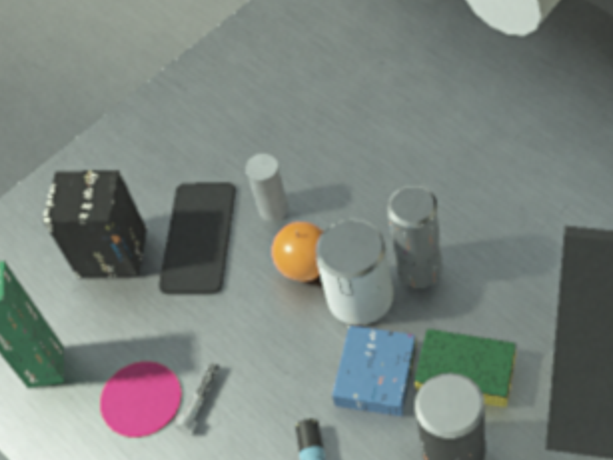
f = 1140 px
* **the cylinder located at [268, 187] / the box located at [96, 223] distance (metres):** 0.20
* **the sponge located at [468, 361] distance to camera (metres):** 1.20
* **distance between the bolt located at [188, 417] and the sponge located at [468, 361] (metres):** 0.30
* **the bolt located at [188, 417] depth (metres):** 1.23
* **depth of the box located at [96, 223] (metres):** 1.26
